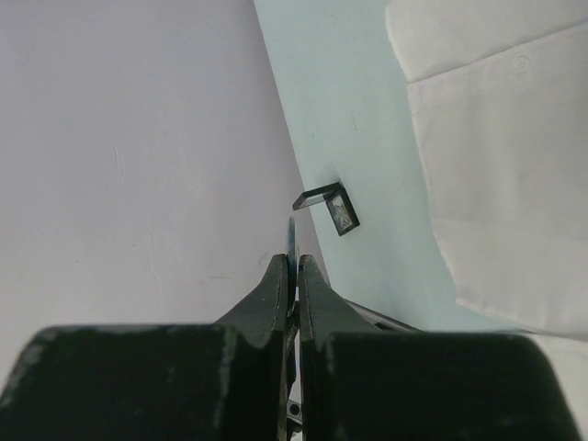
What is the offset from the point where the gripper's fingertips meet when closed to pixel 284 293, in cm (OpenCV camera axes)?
(-0.3, 0.3, -4.7)

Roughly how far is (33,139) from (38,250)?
0.19 meters

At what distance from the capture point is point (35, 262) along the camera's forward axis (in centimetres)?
60.2

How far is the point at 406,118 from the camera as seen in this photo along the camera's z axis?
0.40 metres

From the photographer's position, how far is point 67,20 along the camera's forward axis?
607mm

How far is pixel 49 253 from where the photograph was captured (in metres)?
0.61

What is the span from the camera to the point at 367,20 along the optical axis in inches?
16.10

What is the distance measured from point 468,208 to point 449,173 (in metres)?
0.04

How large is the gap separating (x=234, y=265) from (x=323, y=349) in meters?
0.70

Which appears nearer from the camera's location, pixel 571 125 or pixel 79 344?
pixel 79 344

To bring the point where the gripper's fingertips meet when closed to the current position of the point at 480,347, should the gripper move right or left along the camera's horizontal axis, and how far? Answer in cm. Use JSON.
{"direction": "right", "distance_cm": 1.8}

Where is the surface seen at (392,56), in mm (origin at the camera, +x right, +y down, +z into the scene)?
(104, -181, 390)

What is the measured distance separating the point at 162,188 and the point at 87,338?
2.239ft

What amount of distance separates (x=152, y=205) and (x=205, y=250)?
0.428ft

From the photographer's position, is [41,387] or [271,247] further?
[271,247]

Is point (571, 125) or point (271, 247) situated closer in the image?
point (571, 125)

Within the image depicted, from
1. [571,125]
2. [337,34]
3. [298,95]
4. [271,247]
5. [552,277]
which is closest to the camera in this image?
[571,125]

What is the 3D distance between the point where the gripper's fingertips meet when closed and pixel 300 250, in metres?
0.62

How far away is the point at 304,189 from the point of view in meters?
0.74

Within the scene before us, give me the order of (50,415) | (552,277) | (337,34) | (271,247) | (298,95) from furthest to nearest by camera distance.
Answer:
(271,247) → (298,95) → (337,34) → (552,277) → (50,415)

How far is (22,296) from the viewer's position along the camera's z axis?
1.959 feet

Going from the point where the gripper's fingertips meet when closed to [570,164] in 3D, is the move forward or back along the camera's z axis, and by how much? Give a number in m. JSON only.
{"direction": "forward", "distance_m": 0.108}

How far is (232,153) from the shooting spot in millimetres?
717

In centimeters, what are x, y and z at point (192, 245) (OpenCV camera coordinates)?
(-20.4, 4.5, 69.4)

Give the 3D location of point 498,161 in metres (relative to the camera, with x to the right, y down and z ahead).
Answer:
(0.174, -0.053, 0.309)

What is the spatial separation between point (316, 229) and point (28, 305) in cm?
53.0

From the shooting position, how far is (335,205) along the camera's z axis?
61.4 centimetres
